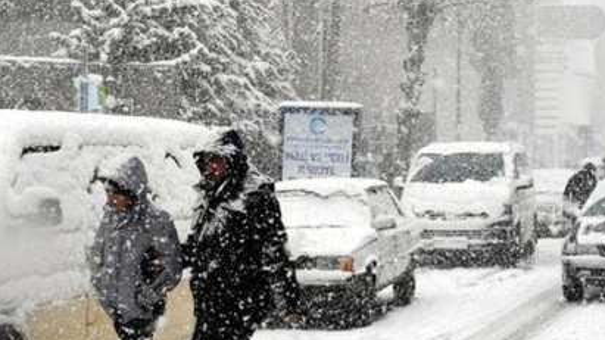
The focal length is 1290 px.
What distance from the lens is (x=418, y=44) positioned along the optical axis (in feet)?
101

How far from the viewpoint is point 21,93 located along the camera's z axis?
32.7m

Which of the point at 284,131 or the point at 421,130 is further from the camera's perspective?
the point at 421,130

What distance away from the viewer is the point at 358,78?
5468 cm

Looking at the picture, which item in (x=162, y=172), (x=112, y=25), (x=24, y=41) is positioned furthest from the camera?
(x=24, y=41)

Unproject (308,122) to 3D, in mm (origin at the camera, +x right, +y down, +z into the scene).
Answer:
(94, -769, 21215)

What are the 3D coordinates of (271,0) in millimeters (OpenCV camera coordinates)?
(-1109, -6025, 46296)

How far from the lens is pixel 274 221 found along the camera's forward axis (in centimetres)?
681

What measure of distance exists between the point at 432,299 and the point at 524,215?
609 cm

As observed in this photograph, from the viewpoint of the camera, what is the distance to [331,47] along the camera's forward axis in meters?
43.5

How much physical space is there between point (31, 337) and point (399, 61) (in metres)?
55.1

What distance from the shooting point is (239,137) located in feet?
22.9

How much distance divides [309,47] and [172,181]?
127 ft

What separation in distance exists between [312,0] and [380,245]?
34.7 metres

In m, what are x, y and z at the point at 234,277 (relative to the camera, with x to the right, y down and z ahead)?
(-0.35, 0.56, 6.70)

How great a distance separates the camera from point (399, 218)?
15388 mm

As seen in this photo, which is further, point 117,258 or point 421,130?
point 421,130

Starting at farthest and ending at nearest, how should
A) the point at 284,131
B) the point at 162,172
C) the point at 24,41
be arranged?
the point at 24,41, the point at 284,131, the point at 162,172

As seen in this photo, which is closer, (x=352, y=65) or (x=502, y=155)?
(x=502, y=155)

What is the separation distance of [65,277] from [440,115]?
2483 inches

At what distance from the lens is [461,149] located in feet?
73.0

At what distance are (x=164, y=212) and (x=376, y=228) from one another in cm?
694

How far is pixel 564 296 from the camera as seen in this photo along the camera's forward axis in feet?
52.1
